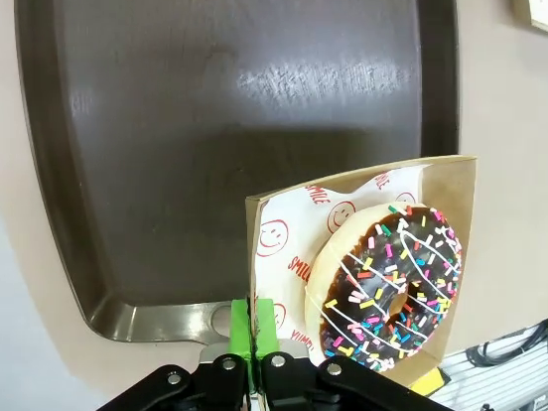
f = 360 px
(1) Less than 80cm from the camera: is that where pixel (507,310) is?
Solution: yes
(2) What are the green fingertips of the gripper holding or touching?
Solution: They appear to be pinching the edge of the cardboard container.
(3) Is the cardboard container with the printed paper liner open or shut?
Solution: It is open, with its contents showing.
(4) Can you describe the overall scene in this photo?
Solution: A dark metal baking tray lies on a pale surface, with a small cardboard container overlapping its corner. The container is lined with printed paper and holds a chocolate-iced donut with white drizzle and colorful sprinkles. A gripper with bright green fingertips reaches in from the bottom edge, and some dark cable is visible at the lower right.
